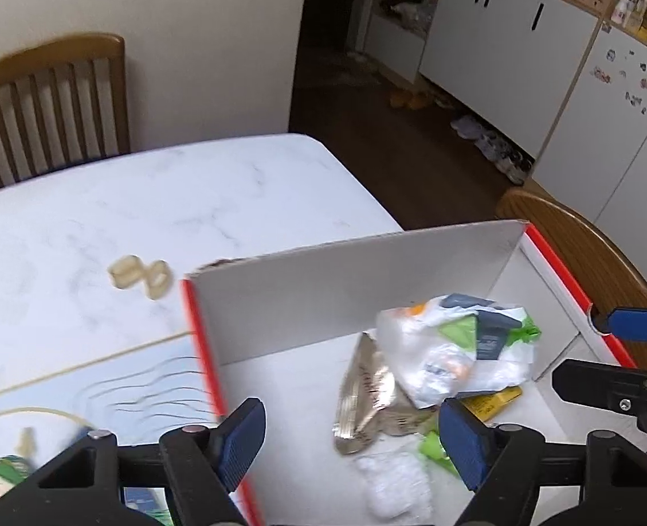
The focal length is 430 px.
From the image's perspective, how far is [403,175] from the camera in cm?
195.2

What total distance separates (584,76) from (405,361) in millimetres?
1849

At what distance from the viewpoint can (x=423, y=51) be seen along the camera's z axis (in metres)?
2.356

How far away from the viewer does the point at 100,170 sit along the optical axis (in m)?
0.493

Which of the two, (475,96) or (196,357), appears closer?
(196,357)

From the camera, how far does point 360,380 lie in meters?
0.310

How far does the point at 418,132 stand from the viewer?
2280 mm

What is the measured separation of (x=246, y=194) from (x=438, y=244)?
0.251 metres

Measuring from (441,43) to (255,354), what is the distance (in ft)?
7.935

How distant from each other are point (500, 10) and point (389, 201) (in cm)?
118.6

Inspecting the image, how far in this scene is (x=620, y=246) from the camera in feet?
5.080

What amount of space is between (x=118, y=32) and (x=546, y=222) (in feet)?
3.578

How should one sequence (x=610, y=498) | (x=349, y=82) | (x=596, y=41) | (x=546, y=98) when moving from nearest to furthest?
(x=610, y=498) < (x=596, y=41) < (x=546, y=98) < (x=349, y=82)

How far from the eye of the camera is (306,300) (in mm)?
314

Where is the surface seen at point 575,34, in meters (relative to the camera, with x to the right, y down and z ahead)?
(1.072, -1.045, 1.457)

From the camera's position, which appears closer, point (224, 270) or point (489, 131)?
point (224, 270)

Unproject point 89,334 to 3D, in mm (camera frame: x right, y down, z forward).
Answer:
(-209, 58, 337)

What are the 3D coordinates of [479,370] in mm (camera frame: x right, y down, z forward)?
(113, 77, 291)

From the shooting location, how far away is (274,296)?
29.8cm

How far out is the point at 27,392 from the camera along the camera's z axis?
289 mm

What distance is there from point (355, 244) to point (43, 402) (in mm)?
282

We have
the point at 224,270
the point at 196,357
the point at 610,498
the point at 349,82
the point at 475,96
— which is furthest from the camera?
the point at 349,82

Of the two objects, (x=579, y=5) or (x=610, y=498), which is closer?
(x=610, y=498)
